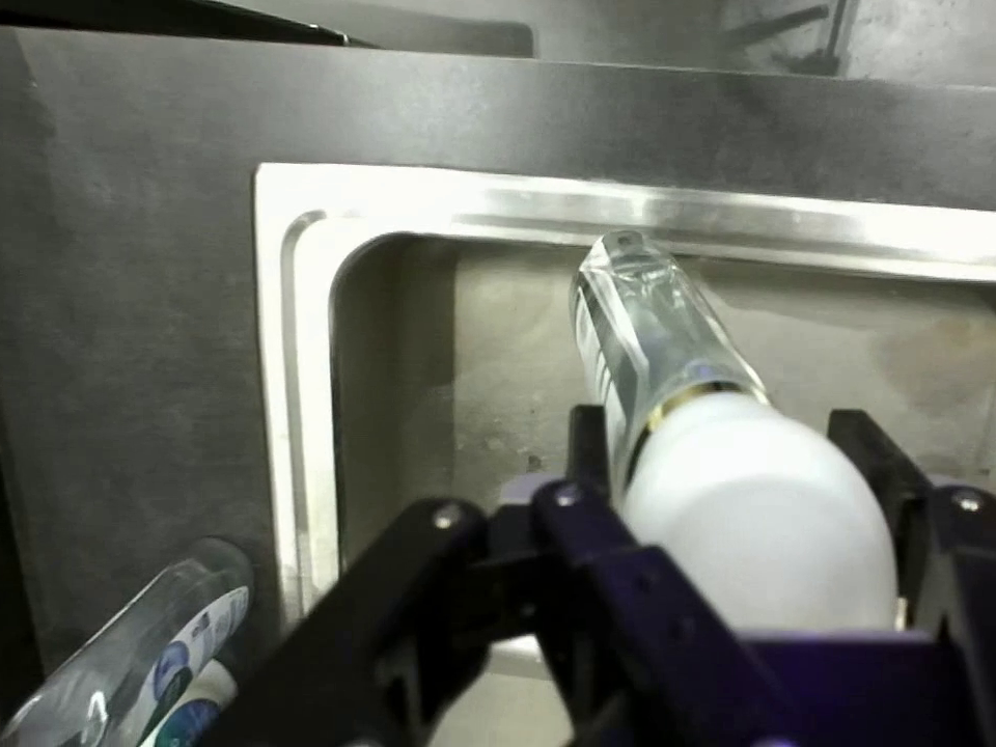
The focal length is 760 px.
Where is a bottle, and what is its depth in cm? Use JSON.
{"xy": [102, 701], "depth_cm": 36.9}
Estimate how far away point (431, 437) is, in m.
0.577
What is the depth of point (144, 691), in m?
0.387
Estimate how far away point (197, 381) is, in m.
0.454
